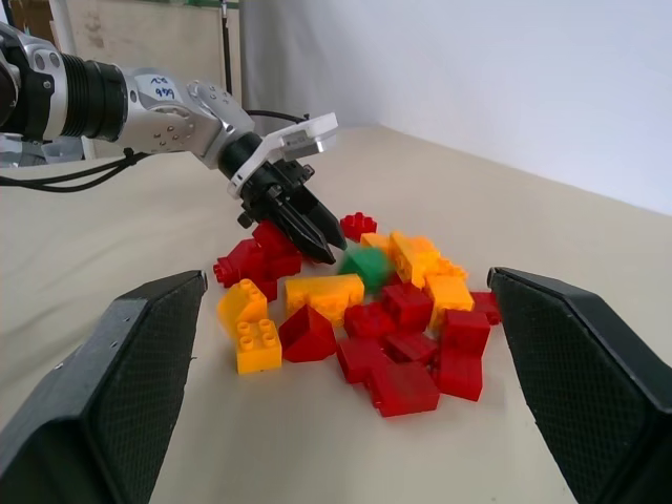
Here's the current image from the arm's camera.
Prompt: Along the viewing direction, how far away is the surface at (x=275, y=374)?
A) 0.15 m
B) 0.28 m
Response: B)

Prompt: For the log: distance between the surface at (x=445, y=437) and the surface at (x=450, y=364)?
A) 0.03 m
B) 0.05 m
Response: B)

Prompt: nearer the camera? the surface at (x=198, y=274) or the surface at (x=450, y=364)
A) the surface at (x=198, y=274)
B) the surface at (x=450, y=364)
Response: A)

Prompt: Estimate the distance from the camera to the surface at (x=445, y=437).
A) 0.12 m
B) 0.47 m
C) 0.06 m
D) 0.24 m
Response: D)

